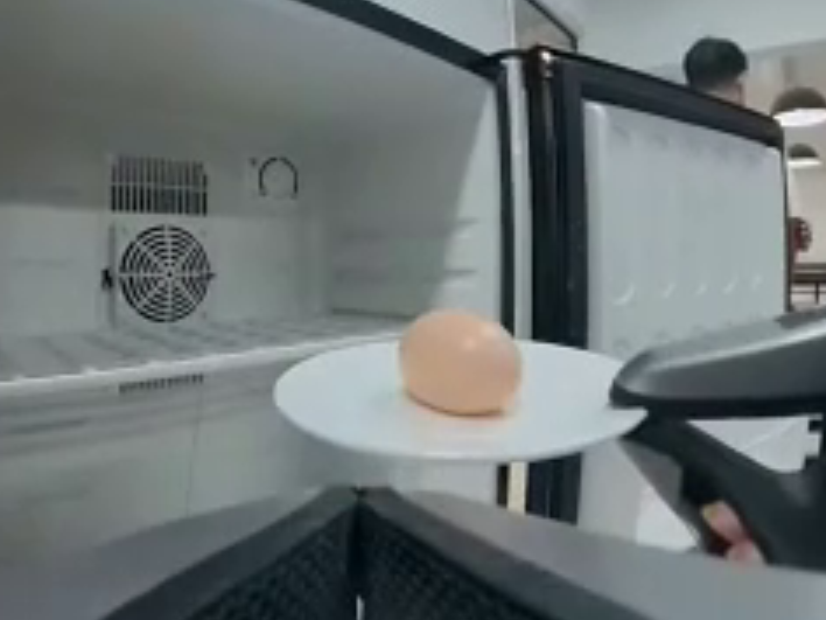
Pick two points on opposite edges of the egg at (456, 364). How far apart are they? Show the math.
Actual size: about 4.7 cm
Endpoints: (400, 364), (519, 364)
Apparent size = 519 - 400 = 119 px
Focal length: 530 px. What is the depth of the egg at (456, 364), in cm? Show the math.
Depth = focal length * actual size / apparent size = 530 * 4.7 / 119 = 20.9 cm
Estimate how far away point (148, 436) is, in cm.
41.7
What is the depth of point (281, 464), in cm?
50.3
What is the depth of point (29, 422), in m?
0.353
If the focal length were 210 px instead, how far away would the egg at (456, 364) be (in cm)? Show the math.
Depth = focal length * actual size / apparent size = 210 * 4.7 / 119 = 8.3 cm
